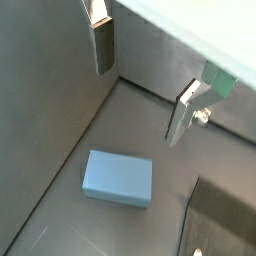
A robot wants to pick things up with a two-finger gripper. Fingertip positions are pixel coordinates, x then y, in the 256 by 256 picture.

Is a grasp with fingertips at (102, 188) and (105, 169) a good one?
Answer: No

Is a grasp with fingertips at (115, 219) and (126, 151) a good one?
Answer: Yes

